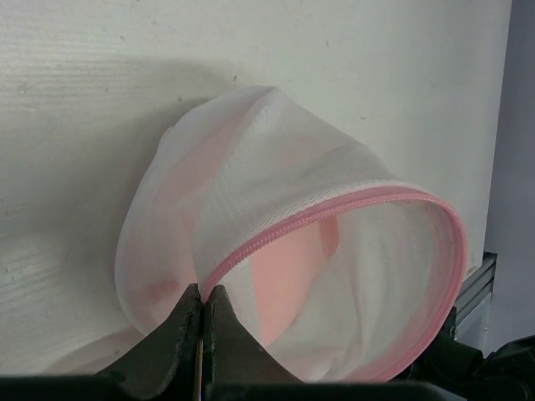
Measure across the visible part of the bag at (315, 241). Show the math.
Real span ≈ 15.6 cm
Opposite edges: (138, 190), (459, 284)
Span in the image = √((459 − 138)² + (284 − 190)²) = 334 px
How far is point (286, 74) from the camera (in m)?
0.28
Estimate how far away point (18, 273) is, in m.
0.19
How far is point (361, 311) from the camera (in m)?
0.20
